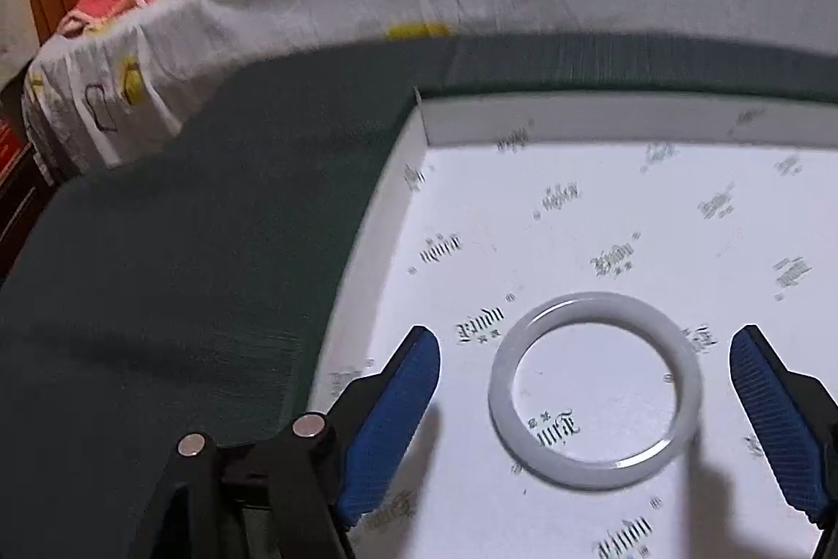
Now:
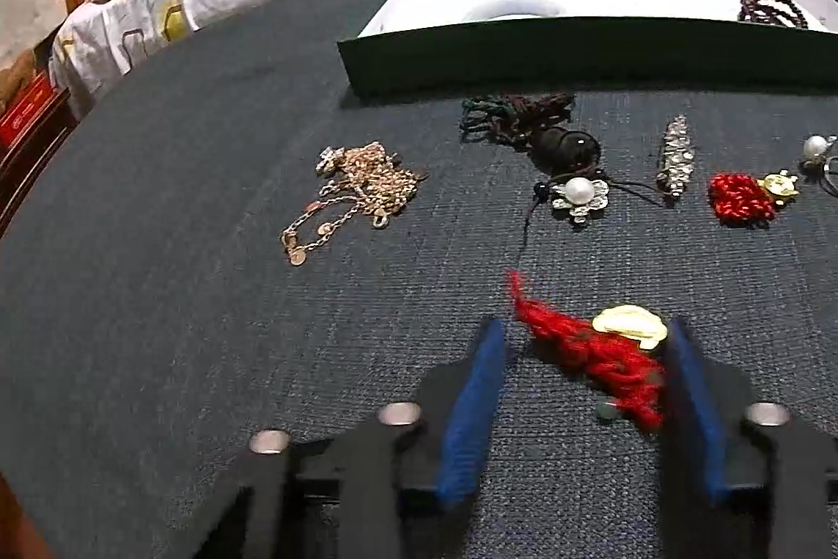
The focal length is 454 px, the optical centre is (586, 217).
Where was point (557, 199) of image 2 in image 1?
out of view
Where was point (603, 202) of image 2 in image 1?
out of view
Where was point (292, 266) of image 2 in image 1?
out of view
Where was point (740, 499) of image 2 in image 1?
on the gripper
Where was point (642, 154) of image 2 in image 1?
out of view
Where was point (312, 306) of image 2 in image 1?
out of view
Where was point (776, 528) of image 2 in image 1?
on the gripper
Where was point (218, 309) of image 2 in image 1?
out of view
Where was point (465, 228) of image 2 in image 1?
out of view
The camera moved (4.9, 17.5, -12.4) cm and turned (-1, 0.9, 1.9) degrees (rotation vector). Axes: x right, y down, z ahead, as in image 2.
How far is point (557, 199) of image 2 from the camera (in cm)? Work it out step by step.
Match in image 1: out of view, so can't triangulate
Depth ≈ 16.4 cm
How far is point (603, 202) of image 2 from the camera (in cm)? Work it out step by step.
Match in image 1: out of view, so can't triangulate
Depth ≈ 16.0 cm
